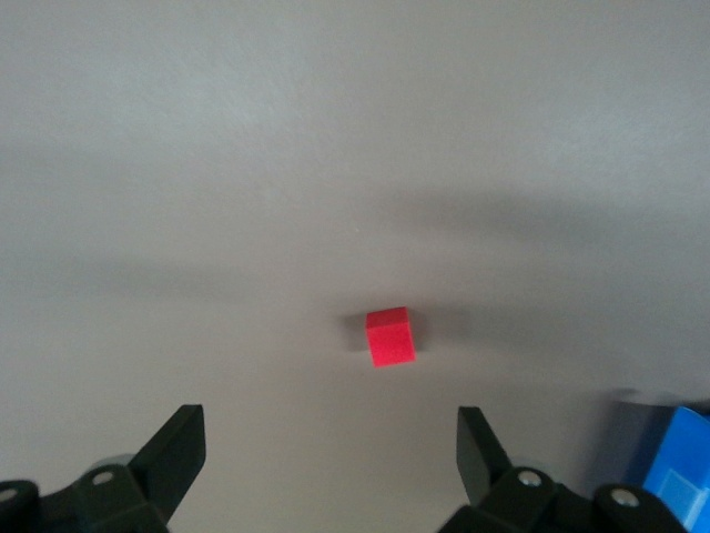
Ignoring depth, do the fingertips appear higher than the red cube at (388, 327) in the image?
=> no
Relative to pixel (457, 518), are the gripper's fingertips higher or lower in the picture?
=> higher
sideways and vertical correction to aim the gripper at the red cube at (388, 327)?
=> right 3.4 cm / up 0.3 cm
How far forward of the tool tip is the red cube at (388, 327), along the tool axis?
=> 17.5 cm
